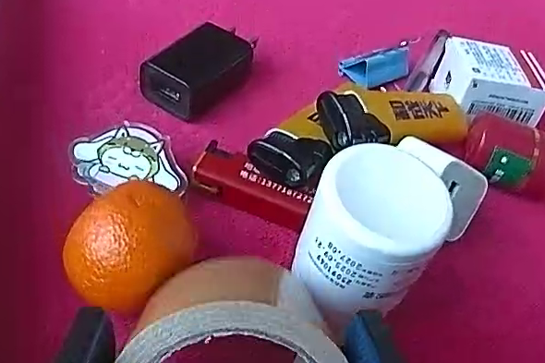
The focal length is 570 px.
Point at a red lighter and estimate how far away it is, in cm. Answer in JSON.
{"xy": [252, 188], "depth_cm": 20.2}
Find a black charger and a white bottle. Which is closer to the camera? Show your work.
Black charger: pixel (199, 68), depth ≈ 23.2 cm
White bottle: pixel (368, 230), depth ≈ 13.3 cm
Comparison: 13.3 < 23.2
Answer: white bottle
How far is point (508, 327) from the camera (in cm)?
18.6
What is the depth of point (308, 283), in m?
0.157
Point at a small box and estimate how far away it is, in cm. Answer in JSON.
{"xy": [497, 73], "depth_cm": 23.9}
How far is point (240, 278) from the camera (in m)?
0.120
